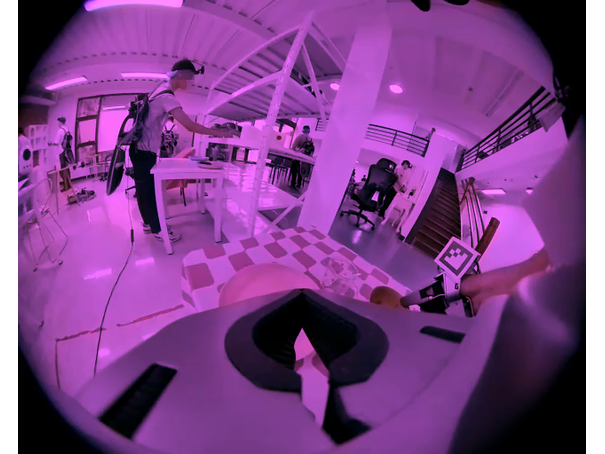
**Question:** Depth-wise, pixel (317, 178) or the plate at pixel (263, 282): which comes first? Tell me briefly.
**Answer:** The plate at pixel (263, 282) is in front.

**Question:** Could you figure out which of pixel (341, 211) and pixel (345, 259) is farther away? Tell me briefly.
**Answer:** Pixel (341, 211) is deeper.

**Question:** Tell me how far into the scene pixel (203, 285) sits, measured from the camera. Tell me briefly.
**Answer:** The camera is 273 mm from pixel (203, 285).

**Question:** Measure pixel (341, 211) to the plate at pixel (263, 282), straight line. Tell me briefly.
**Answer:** That's roughly 2291 mm.

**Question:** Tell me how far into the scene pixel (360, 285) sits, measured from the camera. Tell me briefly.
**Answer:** Approximately 431 mm.

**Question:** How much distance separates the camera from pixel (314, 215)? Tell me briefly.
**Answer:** Estimated at 1054 mm.

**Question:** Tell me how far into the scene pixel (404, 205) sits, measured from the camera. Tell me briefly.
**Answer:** I'd estimate 2417 mm.

